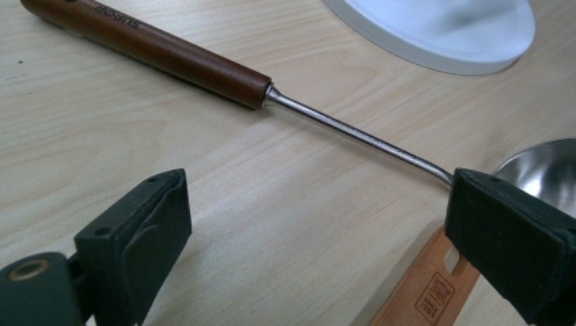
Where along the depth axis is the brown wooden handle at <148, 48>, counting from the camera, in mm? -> 142 mm.
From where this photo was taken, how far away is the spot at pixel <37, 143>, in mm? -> I'd estimate 123 mm.
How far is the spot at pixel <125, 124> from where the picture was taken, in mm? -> The depth is 136 mm.
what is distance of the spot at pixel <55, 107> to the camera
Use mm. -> It's 132 mm away.
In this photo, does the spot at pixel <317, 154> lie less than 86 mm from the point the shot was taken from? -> nope
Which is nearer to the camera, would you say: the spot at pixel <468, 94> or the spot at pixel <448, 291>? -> The spot at pixel <448, 291> is closer to the camera.
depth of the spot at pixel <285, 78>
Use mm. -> Approximately 172 mm.
